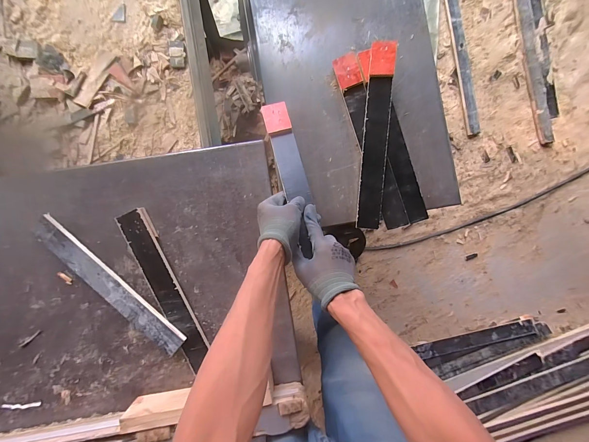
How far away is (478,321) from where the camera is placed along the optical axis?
1.370 m

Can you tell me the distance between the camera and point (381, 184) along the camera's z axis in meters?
0.555

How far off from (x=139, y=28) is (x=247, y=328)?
74.1cm

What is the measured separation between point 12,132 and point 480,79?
6.076 ft

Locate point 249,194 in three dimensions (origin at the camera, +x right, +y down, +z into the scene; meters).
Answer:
(-0.095, -0.057, 0.569)

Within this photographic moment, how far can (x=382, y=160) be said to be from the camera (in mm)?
556

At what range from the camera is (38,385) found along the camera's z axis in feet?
1.791

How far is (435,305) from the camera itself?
1369mm

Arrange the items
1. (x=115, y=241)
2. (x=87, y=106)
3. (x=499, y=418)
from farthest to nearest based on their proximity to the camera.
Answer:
(x=499, y=418) > (x=87, y=106) > (x=115, y=241)

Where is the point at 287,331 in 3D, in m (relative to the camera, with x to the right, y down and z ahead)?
(-0.014, 0.233, 0.572)

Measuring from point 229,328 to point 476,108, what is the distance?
160.0 cm

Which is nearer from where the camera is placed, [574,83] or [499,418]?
[499,418]

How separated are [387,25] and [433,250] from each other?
1076 mm

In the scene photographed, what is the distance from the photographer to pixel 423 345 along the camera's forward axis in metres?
1.330

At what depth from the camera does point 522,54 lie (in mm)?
1362

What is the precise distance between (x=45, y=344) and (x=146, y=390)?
223 millimetres

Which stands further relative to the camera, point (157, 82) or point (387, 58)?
point (157, 82)

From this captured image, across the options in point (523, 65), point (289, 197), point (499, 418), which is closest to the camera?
point (289, 197)

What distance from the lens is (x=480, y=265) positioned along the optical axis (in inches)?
54.80

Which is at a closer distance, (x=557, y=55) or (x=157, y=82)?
(x=157, y=82)

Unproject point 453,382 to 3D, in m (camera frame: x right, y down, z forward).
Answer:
(0.758, 0.770, 1.290)

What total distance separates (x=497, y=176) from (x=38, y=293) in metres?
1.810

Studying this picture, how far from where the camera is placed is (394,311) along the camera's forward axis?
134.0 centimetres
